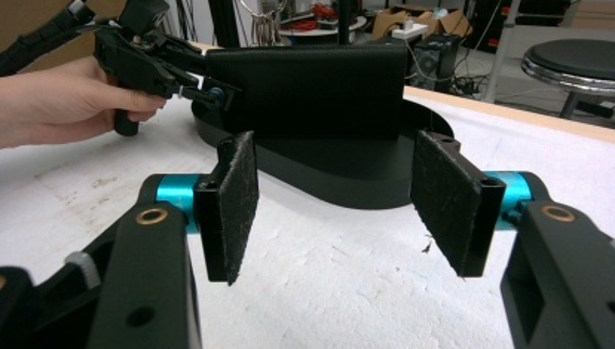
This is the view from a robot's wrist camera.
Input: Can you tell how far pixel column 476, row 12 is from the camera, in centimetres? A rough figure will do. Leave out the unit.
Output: 231
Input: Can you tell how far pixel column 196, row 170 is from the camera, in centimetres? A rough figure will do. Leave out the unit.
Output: 31
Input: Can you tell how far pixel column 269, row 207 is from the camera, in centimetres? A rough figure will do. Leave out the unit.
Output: 27
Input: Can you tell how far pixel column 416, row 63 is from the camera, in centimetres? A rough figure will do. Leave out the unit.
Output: 166
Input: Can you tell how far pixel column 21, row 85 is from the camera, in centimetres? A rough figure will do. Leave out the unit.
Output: 26
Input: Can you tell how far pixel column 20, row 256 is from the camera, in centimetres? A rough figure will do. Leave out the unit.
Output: 24
